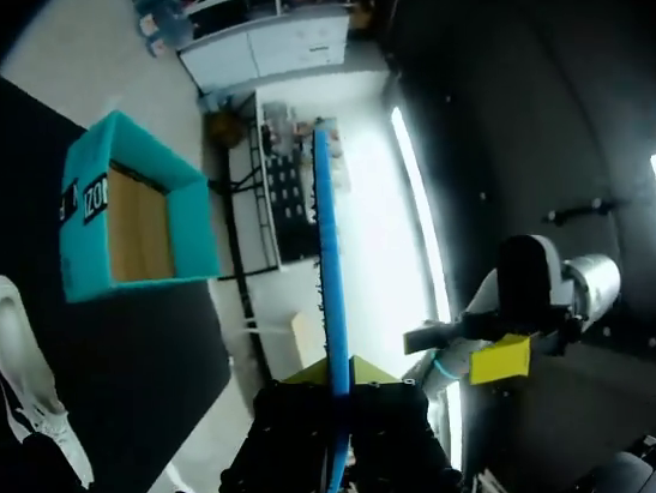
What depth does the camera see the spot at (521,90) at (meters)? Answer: 1.554
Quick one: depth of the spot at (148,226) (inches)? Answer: 21.2
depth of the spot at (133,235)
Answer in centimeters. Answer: 47.2
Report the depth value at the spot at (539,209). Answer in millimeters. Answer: 1811
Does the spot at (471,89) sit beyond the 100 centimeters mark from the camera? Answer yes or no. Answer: Yes
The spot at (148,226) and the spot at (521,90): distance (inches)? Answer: 114.8
